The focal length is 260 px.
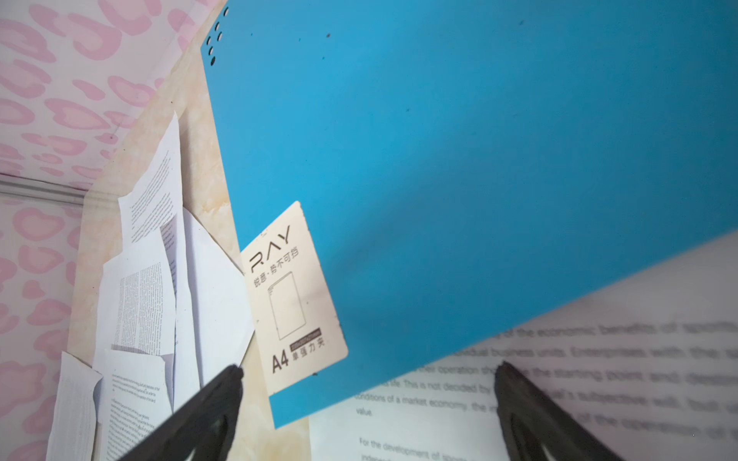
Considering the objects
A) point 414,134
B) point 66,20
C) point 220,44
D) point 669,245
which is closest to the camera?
point 669,245

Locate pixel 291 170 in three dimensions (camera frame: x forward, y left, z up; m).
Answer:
(0.149, 0.045, 0.032)

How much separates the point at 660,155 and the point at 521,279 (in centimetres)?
4.8

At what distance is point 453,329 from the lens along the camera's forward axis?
93 mm

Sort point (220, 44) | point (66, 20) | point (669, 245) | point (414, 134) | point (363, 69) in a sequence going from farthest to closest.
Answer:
point (66, 20), point (220, 44), point (363, 69), point (414, 134), point (669, 245)

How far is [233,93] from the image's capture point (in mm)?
197

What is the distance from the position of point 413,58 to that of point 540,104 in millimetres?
58

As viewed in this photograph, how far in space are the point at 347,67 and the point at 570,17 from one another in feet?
0.314

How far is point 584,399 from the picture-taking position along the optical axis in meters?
0.083

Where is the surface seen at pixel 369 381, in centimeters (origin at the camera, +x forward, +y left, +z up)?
(10.6, 0.0, -5.8)

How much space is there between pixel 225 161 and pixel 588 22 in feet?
0.677

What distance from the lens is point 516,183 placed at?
9.0 centimetres

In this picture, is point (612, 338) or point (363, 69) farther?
point (363, 69)

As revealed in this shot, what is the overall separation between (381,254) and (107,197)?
0.594m

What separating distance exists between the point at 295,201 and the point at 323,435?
11.7 centimetres

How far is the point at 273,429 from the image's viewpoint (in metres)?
0.160

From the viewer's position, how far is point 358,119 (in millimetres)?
130

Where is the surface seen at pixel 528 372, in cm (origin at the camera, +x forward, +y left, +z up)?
(9.1, -5.6, -4.7)

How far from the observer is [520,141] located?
9.2 cm

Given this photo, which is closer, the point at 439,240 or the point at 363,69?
the point at 439,240

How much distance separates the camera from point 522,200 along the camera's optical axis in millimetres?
89

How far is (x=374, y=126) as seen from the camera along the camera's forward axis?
0.124 metres

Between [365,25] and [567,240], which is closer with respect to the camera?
[567,240]
